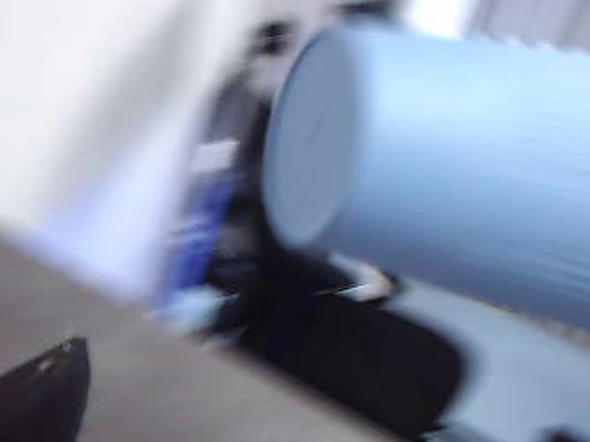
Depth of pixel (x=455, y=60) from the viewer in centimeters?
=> Around 18.9 cm.
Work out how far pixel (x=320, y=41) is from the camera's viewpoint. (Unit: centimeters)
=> Estimated at 21.2 cm.
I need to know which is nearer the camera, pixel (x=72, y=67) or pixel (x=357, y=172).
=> I'd say pixel (x=357, y=172).
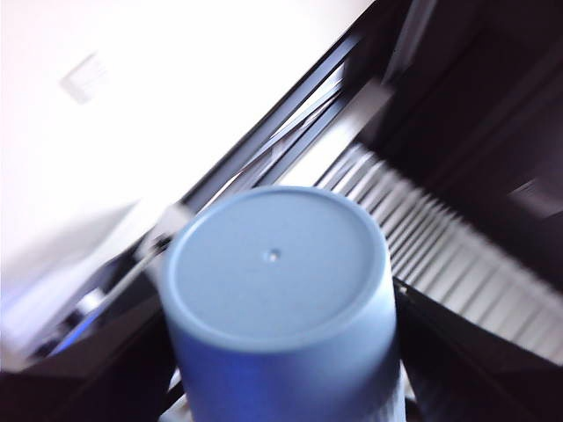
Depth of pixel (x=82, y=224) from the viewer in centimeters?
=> Around 119.0 cm.
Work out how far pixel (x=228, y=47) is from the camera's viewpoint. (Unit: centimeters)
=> Estimated at 116.2 cm.
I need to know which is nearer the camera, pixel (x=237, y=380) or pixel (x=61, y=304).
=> I'd say pixel (x=237, y=380).
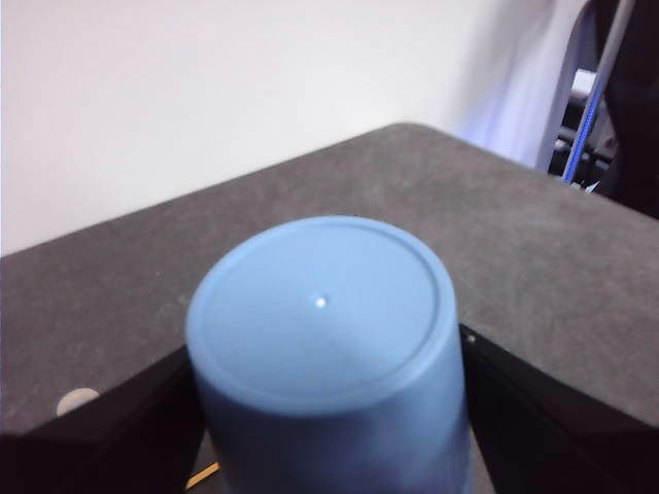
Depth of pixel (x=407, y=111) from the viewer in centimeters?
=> Around 87.8 cm.
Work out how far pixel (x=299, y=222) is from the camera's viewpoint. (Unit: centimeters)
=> Estimated at 11.4 cm.
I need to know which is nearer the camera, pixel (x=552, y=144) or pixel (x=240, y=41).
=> I'd say pixel (x=240, y=41).
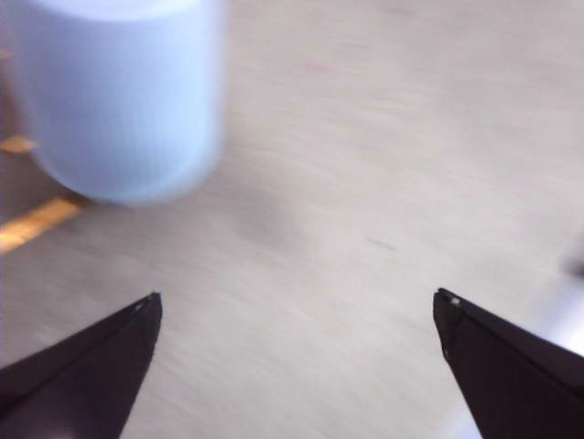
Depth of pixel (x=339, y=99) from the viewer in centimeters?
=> Around 29.2 cm.
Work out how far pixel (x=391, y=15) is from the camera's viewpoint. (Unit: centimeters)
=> Estimated at 32.1 cm.
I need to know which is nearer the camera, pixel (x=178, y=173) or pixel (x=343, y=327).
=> I'd say pixel (x=178, y=173).
